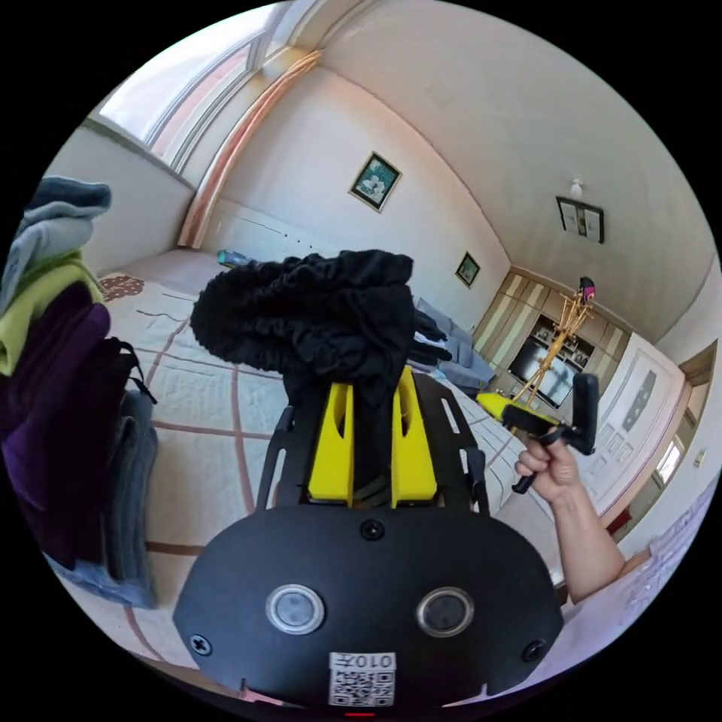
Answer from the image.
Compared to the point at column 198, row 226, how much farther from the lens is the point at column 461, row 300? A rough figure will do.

I'd say 2.8 metres.

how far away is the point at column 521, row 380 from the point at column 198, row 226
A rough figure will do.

6.1 metres or so.

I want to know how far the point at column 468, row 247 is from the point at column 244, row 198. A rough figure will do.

About 4.0 metres.

